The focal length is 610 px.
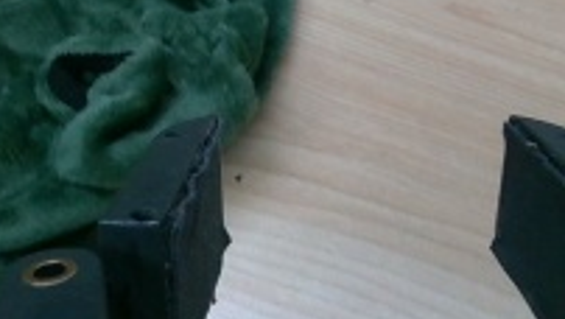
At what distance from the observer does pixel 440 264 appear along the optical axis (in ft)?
0.64

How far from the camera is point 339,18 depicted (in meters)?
0.26

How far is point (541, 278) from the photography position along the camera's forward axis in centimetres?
8.8

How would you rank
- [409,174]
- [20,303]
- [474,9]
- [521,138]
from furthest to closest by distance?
[474,9]
[409,174]
[521,138]
[20,303]

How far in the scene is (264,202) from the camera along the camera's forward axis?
0.22 meters

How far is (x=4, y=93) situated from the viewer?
23.4cm

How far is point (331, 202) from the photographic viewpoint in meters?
0.21

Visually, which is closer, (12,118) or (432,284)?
(432,284)

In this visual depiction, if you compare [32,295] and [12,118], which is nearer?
[32,295]

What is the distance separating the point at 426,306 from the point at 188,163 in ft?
0.41

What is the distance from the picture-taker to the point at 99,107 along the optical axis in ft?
0.63

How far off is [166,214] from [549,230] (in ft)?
0.17

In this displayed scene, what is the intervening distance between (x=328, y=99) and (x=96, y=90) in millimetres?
88

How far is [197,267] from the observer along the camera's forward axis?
8.5cm

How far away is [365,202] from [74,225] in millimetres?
96

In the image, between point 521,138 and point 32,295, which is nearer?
point 32,295

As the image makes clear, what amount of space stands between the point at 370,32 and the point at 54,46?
0.435 ft

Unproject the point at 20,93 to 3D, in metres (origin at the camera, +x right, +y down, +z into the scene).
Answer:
(-0.099, -0.025, 0.235)

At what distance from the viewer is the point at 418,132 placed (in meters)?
0.22

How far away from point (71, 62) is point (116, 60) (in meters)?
0.02

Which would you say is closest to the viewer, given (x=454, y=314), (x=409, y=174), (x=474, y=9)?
(x=454, y=314)

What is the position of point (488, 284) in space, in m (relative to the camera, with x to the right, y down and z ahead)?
(0.064, 0.038, 0.188)

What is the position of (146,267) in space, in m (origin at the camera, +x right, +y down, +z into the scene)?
(-0.016, 0.013, 0.073)
